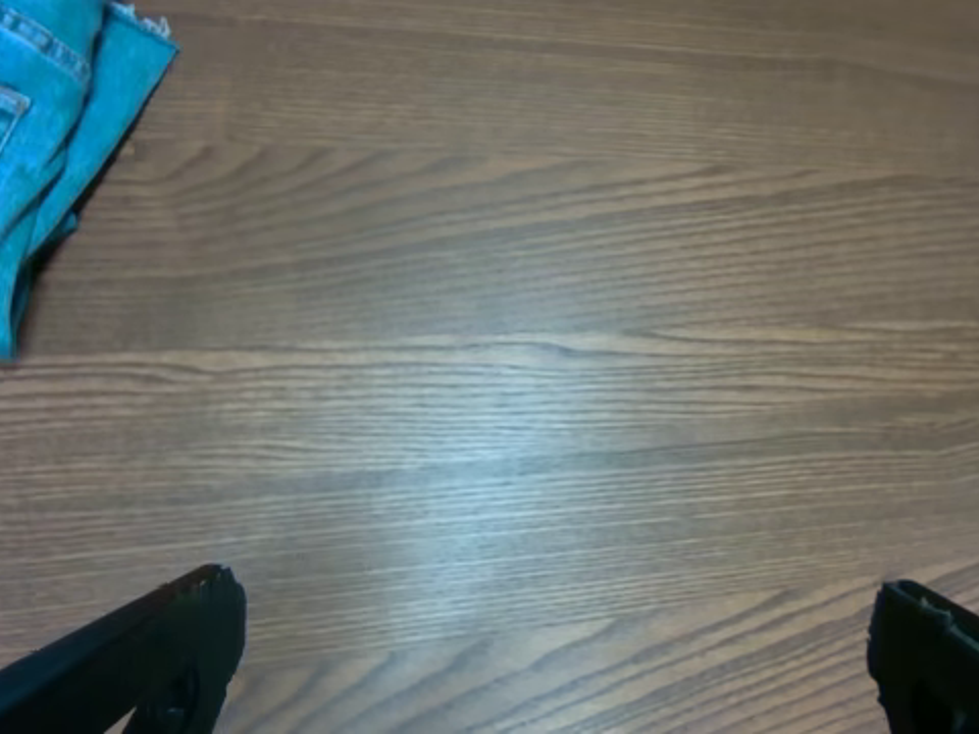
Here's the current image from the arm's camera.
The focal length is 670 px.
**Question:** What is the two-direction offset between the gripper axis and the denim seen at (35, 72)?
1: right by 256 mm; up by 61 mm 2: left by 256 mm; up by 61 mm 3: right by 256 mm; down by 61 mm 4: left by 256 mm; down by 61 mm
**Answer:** 2

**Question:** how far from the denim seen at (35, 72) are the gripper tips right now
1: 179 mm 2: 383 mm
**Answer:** 2

